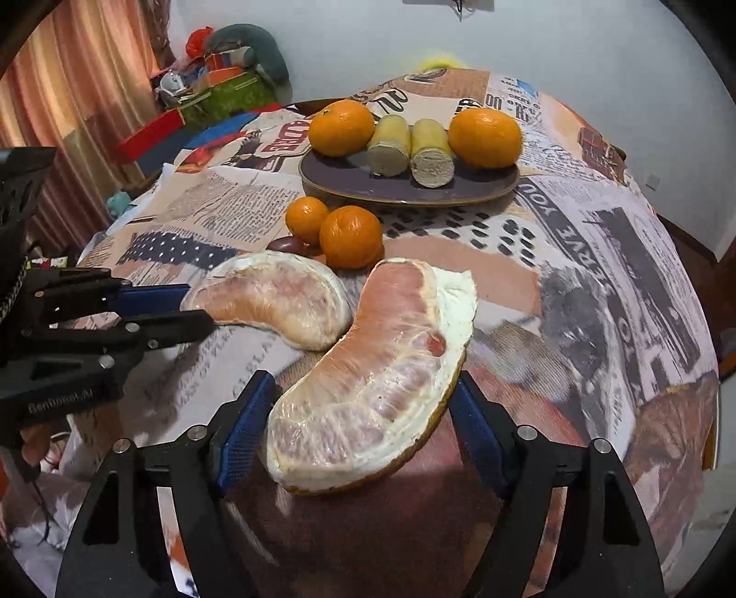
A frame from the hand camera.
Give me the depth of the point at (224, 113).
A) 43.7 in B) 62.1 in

A) 43.7 in

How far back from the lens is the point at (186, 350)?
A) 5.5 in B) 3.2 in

A) 5.5 in

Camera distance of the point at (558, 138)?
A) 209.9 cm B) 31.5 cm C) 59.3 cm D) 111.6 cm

B) 31.5 cm

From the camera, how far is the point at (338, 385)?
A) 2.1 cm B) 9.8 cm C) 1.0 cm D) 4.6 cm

B) 9.8 cm

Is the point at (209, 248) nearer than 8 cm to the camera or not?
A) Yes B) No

B) No

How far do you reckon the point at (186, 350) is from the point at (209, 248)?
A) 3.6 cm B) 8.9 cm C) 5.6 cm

B) 8.9 cm

